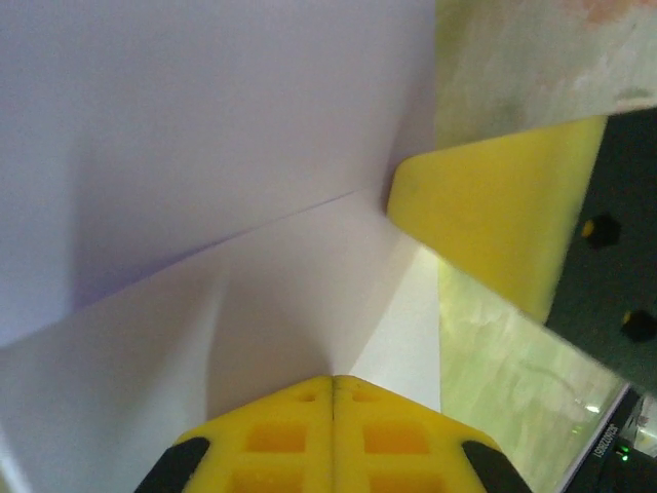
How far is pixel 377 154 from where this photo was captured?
9.0cm

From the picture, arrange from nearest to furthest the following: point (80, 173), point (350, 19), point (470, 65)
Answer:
point (80, 173), point (350, 19), point (470, 65)

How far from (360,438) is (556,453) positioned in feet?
0.82

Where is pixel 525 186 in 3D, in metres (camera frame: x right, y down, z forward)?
(0.034, -0.010, 0.070)

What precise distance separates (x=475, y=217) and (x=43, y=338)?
0.07 m

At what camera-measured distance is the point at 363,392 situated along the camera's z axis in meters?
0.08

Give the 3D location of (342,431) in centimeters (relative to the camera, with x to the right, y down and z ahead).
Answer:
(0.2, 3.1, 6.6)

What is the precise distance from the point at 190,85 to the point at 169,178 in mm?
14

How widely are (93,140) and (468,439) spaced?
7.1 cm

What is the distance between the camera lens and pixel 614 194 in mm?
64

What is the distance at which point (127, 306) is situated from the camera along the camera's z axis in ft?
0.20

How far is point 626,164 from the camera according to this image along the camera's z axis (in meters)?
0.06

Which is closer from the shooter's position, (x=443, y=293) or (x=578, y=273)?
(x=578, y=273)

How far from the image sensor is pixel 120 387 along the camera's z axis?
0.06 m

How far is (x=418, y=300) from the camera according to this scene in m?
0.11

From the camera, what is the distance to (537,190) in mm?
68

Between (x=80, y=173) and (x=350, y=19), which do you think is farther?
(x=350, y=19)

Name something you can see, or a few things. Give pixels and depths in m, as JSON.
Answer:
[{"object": "paper", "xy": [205, 154], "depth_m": 0.064}]
